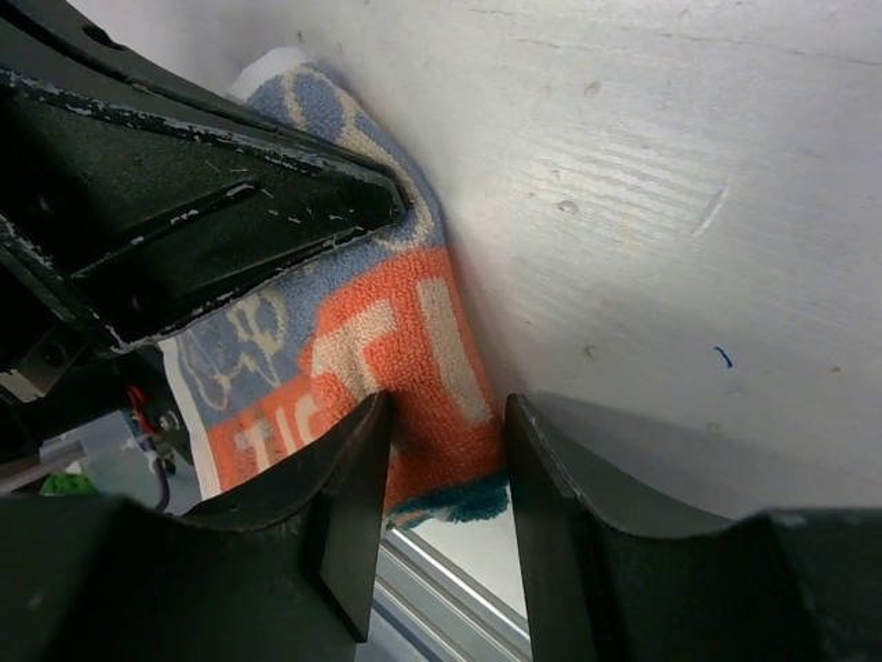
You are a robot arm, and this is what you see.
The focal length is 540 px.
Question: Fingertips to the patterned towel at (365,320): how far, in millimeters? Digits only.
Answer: 32

